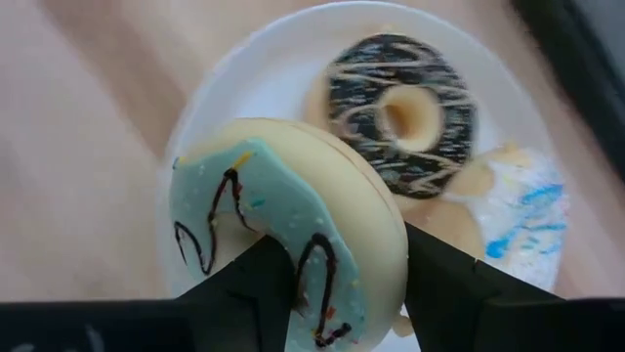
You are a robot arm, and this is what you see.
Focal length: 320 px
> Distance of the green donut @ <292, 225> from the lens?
0.079 meters
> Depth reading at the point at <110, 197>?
0.134 meters
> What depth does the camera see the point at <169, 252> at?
0.138 meters
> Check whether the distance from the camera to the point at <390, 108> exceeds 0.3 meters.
no
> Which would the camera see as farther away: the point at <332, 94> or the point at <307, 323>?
the point at <332, 94>
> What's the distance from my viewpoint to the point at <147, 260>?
0.136 meters
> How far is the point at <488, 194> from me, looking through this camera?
0.118 meters
